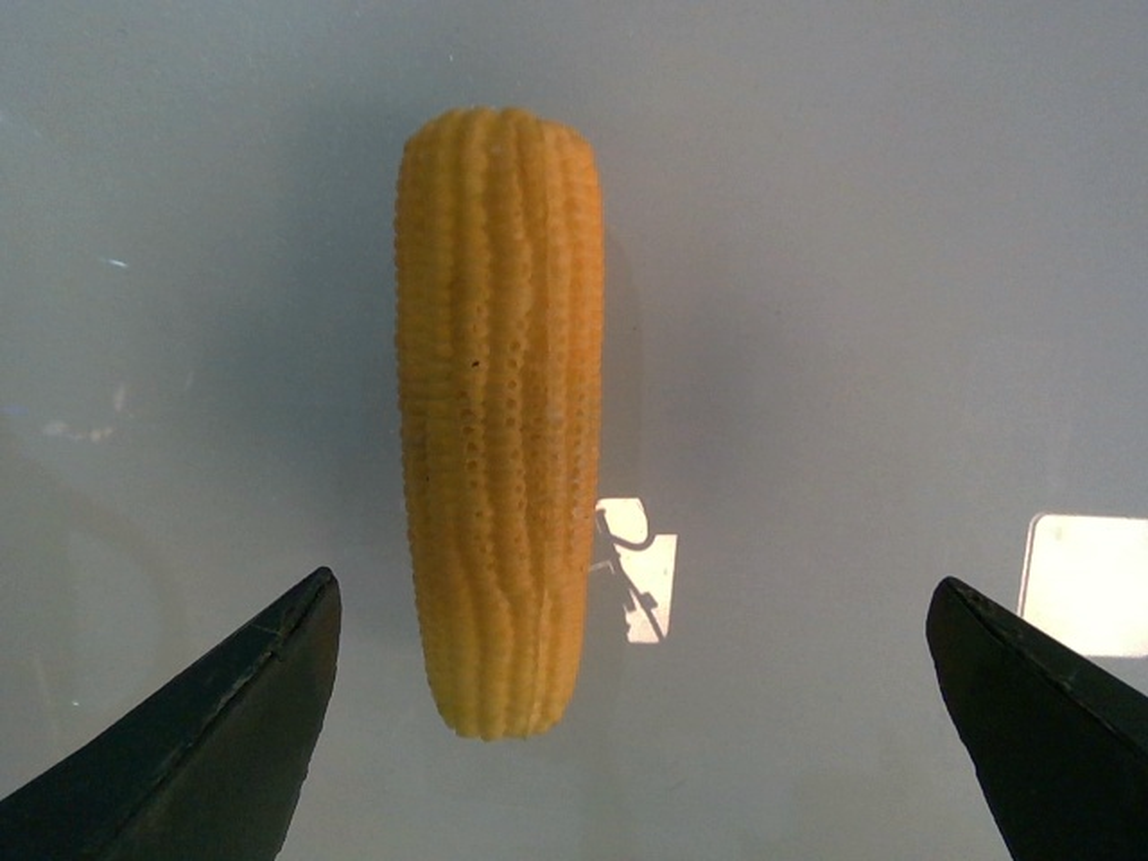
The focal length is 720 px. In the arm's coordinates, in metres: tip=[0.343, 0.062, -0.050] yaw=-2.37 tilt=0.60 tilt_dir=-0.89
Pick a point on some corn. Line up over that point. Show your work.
Corn: at (499, 198)
Going straight down, the gripper lands at: (586, 553)
Error right in the picture ≈ -0.022 m
Error up in the picture ≈ 0.079 m
Picture right, in the arm's axes = (cos(yaw), sin(yaw)) = (cos(-2.37), sin(-2.37)) = (-0.717, -0.697)
Picture up, in the arm's axes = (-sin(yaw), cos(yaw)) = (0.697, -0.717)
Move = error right × picture right + error up × picture up = -0.022 × (-0.717, -0.697) + 0.079 × (0.697, -0.717) = (0.071, -0.041) m
Target = tip + move = (0.343, 0.062) + (0.071, -0.041) = (0.414, 0.021) m
Distance to move = √(0.071² + (-0.041)²) = 0.082 m
Lined up before the move (within 0.02 m)? 0.082 ≥ 0.02, so no
